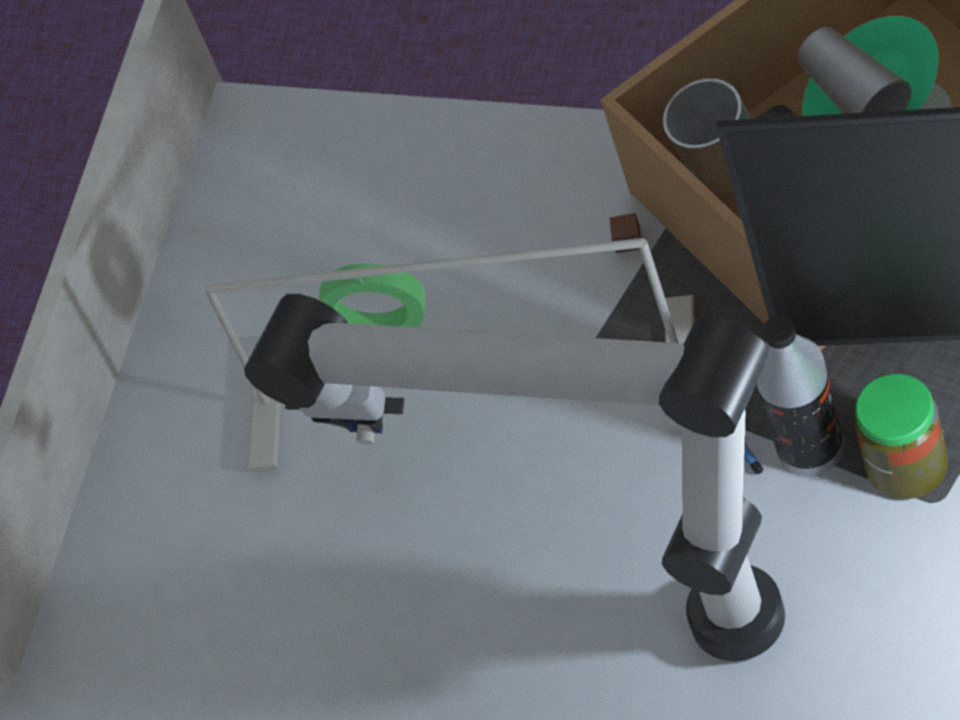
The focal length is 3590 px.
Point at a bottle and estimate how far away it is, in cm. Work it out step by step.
Position in the image: (799, 401)
Opposite edges: (762, 404), (830, 386)
Span in pixels = √((830 - 762)² + (404 - 386)²) = 70 px
Actual span ≈ 7.0 cm
Depth = focal length · actual span / span in pixels = 3590 · 7.0 / 70 = 359.0 cm
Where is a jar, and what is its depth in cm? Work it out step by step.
Position in the image: (900, 436)
Opposite edges: (860, 446), (940, 426)
Span in pixels = √((940 - 860)² + (446 - 426)²) = 82 px
Actual span ≈ 8.1 cm
Depth = focal length · actual span / span in pixels = 3590 · 8.1 / 82 = 354.6 cm
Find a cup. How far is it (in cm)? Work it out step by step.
Position in the image: (852, 75)
Opposite edges: (835, 103), (869, 55)
Span in pixels = √((869 - 835)² + (103 - 55)²) = 59 px
Actual span ≈ 6.0 cm
Depth = focal length · actual span / span in pixels = 3590 · 6.0 / 59 = 365.1 cm
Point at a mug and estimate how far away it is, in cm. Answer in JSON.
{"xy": [699, 129], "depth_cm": 380.1}
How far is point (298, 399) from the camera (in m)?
3.291
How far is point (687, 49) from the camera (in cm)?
374.4
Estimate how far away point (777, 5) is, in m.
3.791
